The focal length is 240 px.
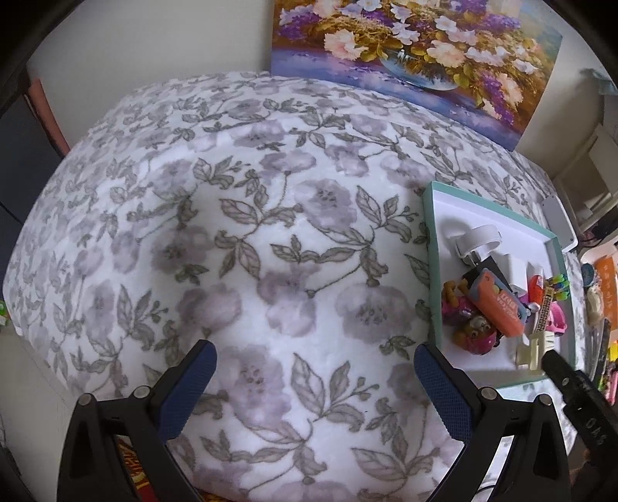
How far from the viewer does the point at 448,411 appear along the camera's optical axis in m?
0.07

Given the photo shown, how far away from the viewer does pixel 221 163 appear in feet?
0.88

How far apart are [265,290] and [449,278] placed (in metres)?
0.19

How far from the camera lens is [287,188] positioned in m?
0.26

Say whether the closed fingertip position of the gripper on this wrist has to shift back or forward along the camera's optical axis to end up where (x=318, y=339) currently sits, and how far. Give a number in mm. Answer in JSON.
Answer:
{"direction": "forward", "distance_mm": 68}

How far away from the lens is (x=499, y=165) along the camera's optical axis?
1.034ft

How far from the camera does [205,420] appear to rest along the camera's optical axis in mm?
162

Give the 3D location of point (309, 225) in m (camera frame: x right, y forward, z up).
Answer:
(-0.004, 0.240, 0.047)

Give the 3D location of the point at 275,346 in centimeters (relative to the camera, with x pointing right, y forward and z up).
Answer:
(-3.2, 19.4, -6.4)

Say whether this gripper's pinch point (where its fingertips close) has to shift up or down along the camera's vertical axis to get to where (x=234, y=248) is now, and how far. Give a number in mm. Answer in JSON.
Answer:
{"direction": "up", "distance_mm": 57}

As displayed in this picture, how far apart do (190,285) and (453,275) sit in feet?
0.90

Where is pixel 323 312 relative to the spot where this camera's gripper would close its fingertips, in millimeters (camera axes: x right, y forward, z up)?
(9, 77, -2)

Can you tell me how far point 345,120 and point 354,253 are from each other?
8.74 inches

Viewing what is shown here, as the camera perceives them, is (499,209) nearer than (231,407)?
No

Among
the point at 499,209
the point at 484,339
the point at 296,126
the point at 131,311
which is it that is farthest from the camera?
the point at 296,126

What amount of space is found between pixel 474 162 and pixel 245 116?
1.306ft

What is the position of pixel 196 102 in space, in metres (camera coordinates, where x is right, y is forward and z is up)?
(-0.230, 0.337, 0.331)

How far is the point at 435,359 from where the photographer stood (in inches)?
3.56

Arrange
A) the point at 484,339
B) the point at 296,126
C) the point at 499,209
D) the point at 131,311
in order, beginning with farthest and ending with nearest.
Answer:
the point at 296,126, the point at 499,209, the point at 131,311, the point at 484,339

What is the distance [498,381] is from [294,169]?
0.35m

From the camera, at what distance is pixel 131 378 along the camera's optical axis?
16.7 cm

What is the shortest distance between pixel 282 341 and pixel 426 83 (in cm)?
52.1

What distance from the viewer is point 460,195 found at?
0.25 m

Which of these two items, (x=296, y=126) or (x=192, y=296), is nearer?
(x=192, y=296)

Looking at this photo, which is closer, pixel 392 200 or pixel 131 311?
pixel 131 311

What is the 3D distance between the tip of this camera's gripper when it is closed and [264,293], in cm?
9.2

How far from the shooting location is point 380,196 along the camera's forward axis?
0.26 metres
